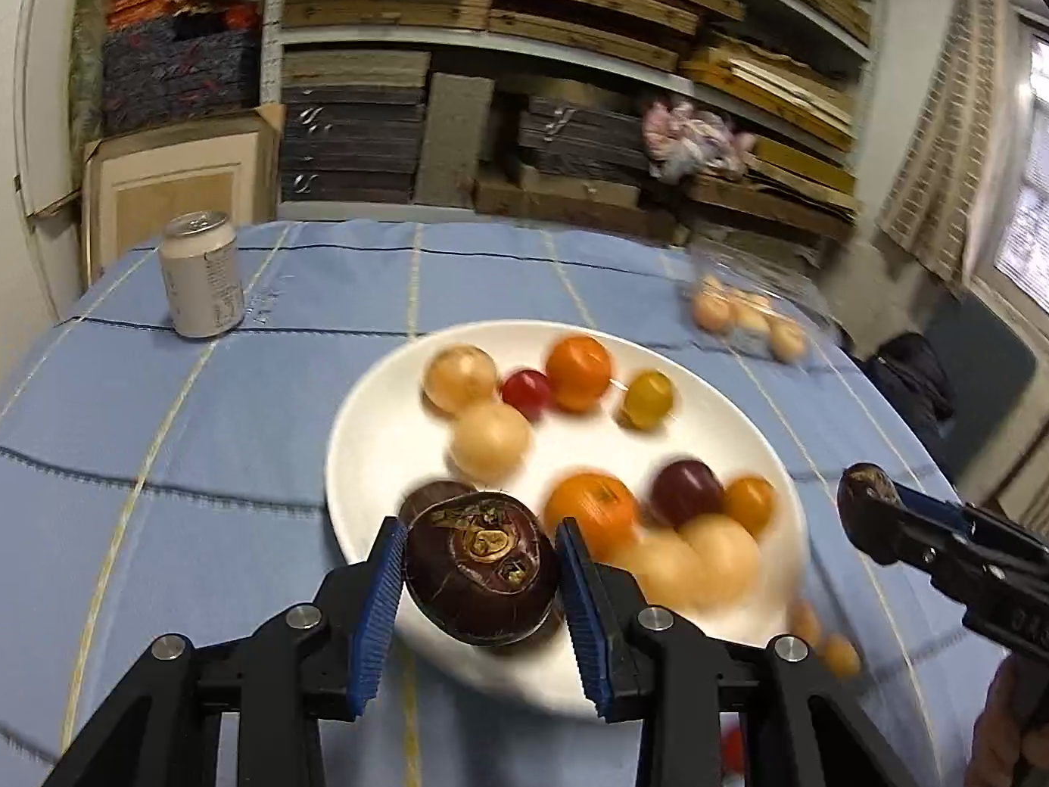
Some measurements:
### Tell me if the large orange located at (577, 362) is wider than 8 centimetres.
no

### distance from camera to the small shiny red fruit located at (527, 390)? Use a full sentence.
The distance between the lens and the small shiny red fruit located at (527, 390) is 26.9 centimetres.

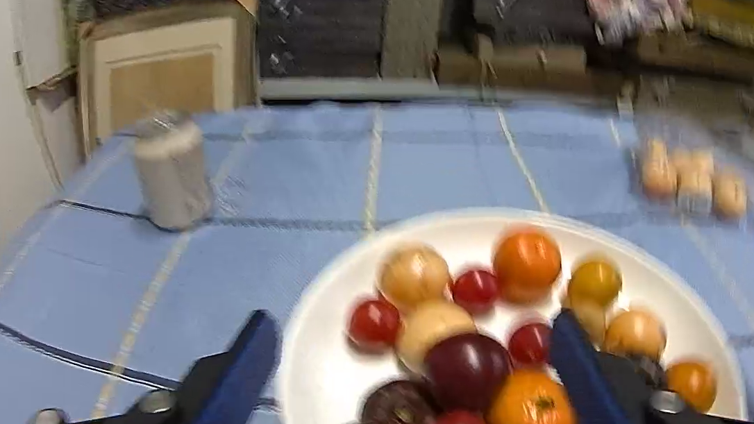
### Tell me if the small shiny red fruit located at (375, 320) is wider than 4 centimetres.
no

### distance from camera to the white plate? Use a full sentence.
The distance between the lens and the white plate is 21.2 centimetres.

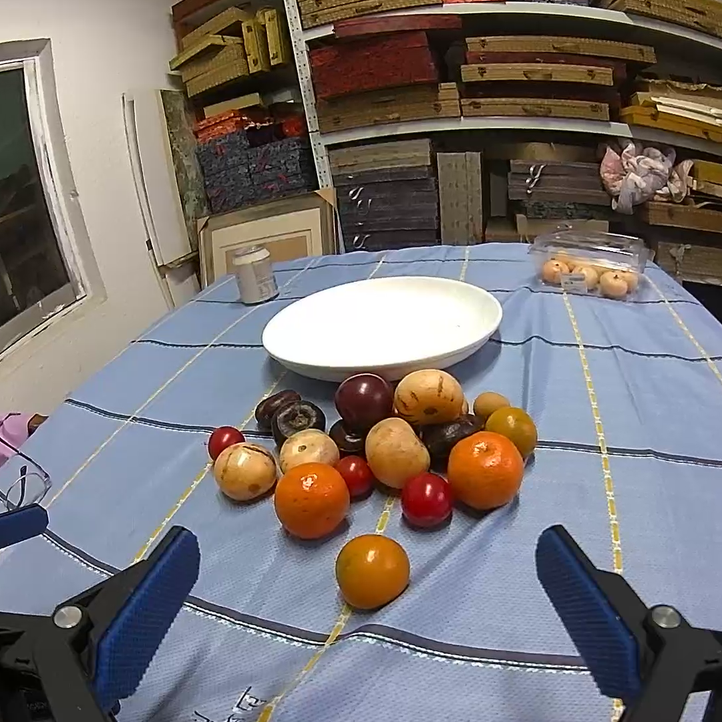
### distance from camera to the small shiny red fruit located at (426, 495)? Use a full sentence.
The distance between the lens and the small shiny red fruit located at (426, 495) is 23.5 centimetres.

